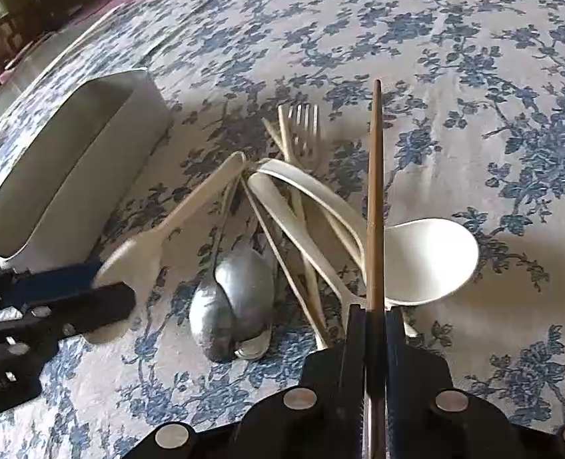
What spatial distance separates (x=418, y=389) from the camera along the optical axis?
80mm

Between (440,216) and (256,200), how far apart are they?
0.12 m

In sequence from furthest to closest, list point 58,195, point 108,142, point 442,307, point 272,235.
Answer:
point 108,142 > point 58,195 > point 272,235 > point 442,307

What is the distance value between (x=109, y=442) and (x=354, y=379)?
0.626ft

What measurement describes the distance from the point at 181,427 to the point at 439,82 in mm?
303

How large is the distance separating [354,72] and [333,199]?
16.1 cm

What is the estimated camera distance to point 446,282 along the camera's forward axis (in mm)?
172

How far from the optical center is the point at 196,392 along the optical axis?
0.679 ft

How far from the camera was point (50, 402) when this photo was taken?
23.3 centimetres

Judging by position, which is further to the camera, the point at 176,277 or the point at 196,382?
the point at 176,277

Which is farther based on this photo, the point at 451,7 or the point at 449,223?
the point at 451,7

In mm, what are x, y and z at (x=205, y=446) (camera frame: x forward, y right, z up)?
(74, -17, -43)

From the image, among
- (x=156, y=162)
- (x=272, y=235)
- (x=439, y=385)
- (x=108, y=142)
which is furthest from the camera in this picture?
(x=156, y=162)

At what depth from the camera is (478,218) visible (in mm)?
211

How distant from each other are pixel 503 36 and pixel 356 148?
197 mm

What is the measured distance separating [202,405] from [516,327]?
16.4cm

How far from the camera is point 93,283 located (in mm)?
190

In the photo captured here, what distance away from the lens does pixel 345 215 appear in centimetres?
22.3

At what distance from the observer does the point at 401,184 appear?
24.3cm

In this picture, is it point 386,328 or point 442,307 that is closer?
point 386,328

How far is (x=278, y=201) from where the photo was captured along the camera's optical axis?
24.4 centimetres

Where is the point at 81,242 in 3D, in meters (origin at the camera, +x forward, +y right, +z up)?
(0.292, -0.158, -0.011)

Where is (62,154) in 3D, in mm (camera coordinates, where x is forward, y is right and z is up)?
(382, -235, 73)
